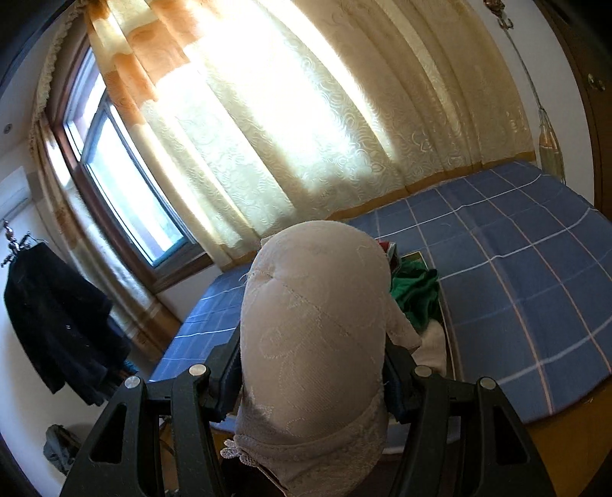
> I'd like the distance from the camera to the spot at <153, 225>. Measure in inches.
42.5
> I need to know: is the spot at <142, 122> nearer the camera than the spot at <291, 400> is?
no
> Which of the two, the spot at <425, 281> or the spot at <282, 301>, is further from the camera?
spot at <425, 281>
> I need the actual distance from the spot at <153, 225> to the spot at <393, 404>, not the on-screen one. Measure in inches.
53.8
